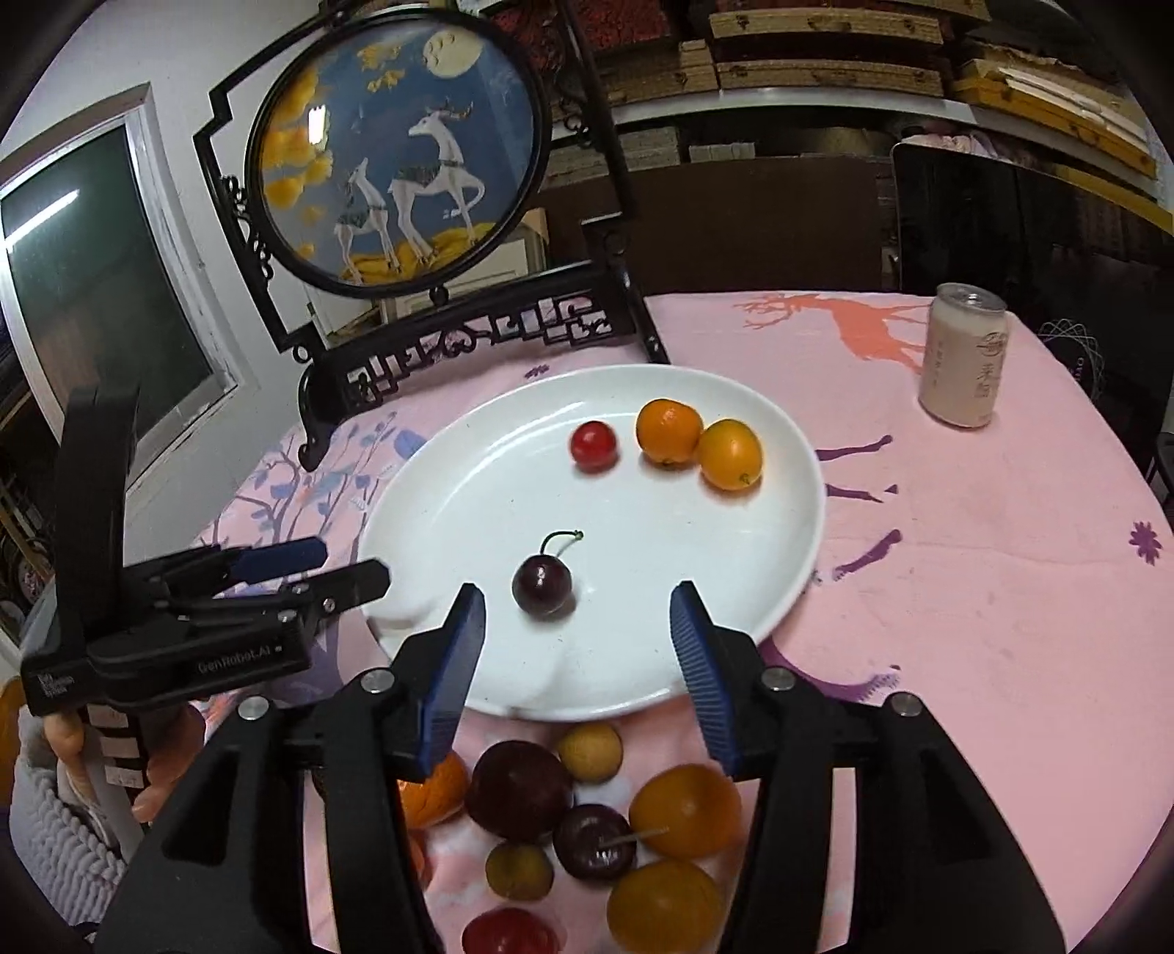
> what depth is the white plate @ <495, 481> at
30.2 cm.
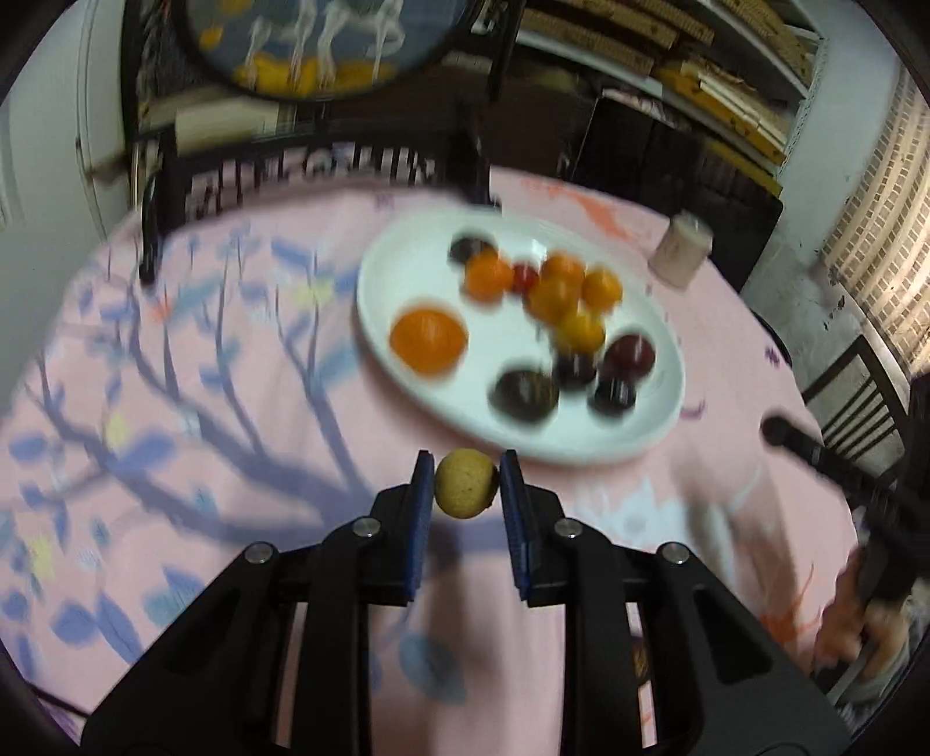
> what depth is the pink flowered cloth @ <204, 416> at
17.1 cm.
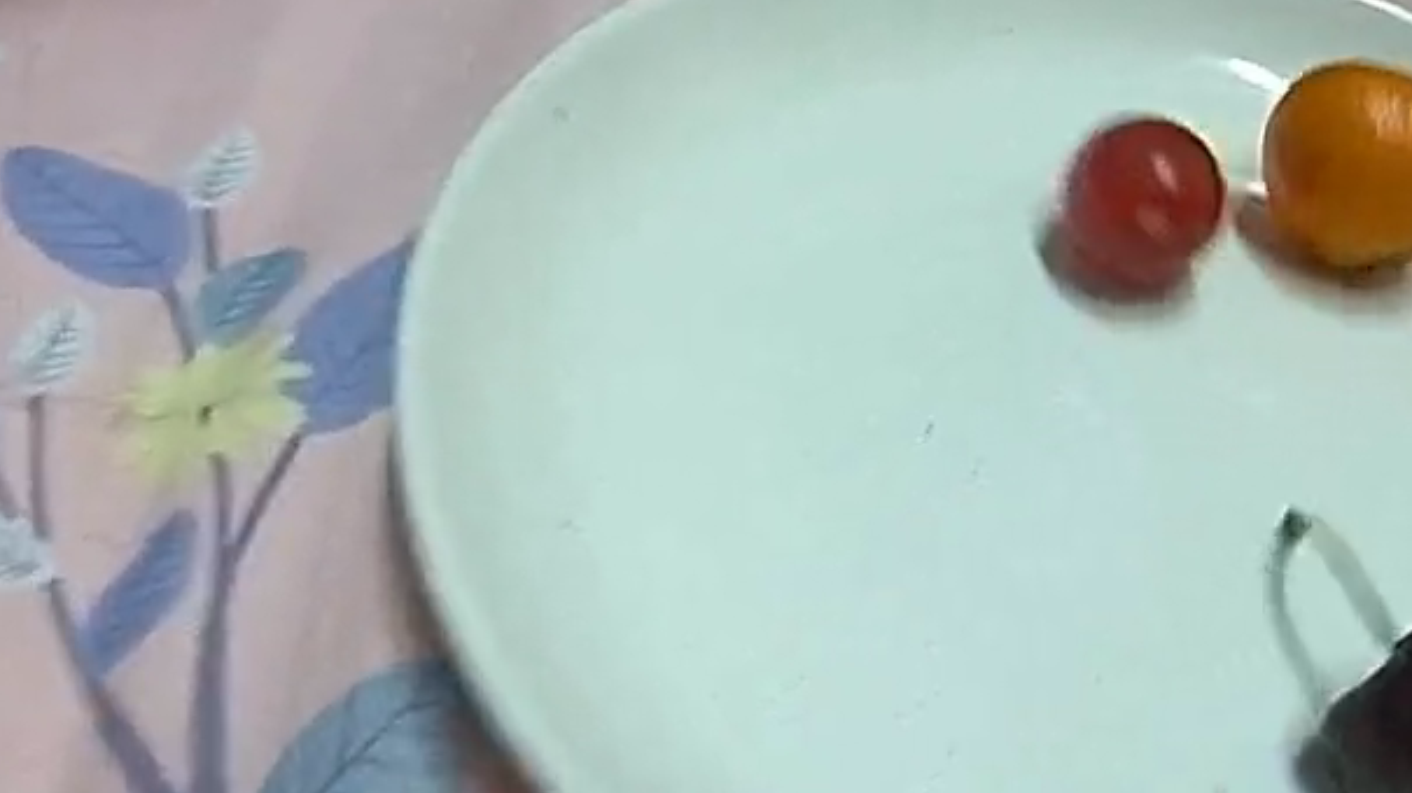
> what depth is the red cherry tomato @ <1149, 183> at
23.3 cm.
